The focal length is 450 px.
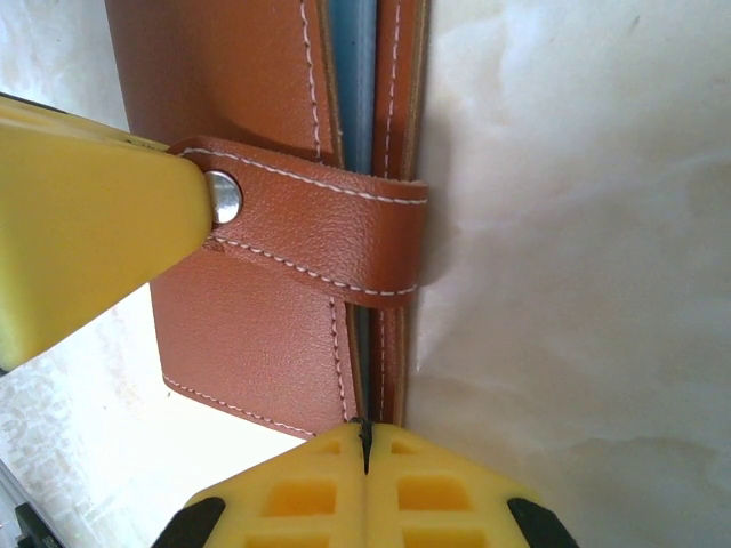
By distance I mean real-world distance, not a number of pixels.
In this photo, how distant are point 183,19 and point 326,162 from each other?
0.044 m

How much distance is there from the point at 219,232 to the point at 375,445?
0.164 ft

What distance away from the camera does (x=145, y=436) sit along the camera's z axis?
0.199 metres

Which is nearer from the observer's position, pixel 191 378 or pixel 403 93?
pixel 403 93

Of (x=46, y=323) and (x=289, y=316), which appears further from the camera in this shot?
(x=289, y=316)

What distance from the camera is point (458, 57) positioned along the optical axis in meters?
0.072

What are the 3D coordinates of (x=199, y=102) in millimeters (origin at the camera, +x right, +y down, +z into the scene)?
(-34, -36, 91)

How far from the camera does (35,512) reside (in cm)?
42.5

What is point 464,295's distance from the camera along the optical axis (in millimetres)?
82

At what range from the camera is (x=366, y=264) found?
7.5cm

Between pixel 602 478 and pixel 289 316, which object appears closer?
pixel 602 478

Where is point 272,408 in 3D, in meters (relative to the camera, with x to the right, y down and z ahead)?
(-0.022, 0.031, 0.107)

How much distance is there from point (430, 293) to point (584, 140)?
37mm

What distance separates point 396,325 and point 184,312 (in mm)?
59

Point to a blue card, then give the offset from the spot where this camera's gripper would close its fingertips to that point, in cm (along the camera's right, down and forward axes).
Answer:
(355, 103), offset (-0.2, -6.6, -1.6)

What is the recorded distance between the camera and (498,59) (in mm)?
68

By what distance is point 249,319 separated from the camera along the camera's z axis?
0.334 ft

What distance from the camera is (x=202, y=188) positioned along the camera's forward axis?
83 millimetres
